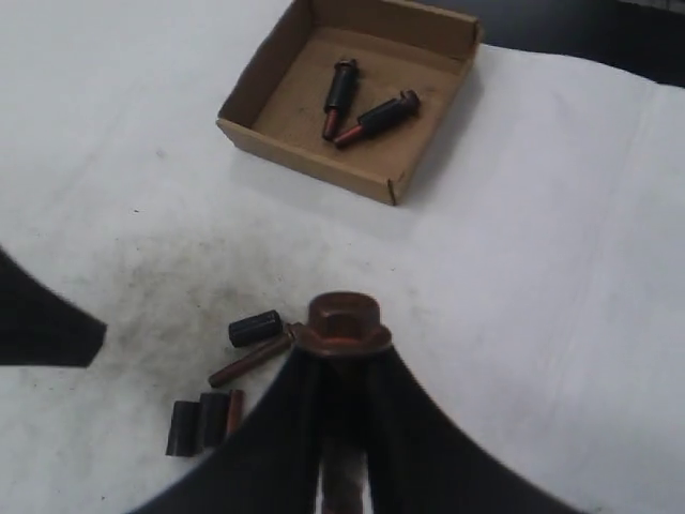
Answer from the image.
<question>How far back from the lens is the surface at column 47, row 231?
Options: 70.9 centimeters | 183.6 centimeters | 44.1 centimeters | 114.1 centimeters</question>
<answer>44.1 centimeters</answer>
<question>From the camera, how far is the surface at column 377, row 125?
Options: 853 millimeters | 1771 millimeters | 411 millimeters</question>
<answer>411 millimeters</answer>
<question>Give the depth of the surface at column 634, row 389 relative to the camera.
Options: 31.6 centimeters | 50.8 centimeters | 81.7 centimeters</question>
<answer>31.6 centimeters</answer>
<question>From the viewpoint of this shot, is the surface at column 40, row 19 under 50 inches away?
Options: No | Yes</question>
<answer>Yes</answer>
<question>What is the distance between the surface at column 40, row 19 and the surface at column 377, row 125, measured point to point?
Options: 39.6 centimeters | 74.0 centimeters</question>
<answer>39.6 centimeters</answer>
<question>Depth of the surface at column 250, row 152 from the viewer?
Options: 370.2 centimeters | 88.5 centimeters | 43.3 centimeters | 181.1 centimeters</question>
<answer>43.3 centimeters</answer>
